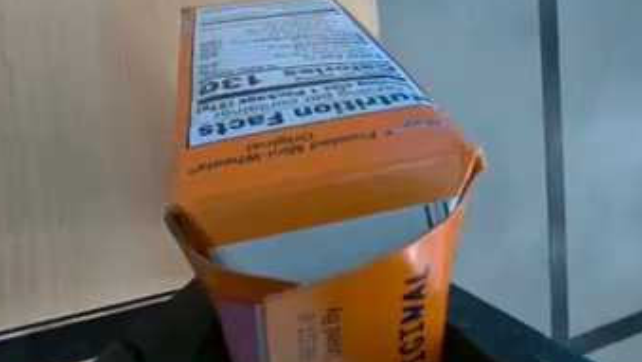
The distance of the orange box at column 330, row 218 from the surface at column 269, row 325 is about 1.3 cm.
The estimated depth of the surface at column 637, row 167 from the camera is 203.4 cm.
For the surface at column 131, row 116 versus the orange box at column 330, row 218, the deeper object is the surface at column 131, row 116.
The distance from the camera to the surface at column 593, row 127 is 190.6 cm.
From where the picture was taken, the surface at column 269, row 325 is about 6.7 cm away.
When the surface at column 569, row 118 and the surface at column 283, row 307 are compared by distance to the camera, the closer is the surface at column 283, row 307.
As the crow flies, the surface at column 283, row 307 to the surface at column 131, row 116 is 14.2 cm.
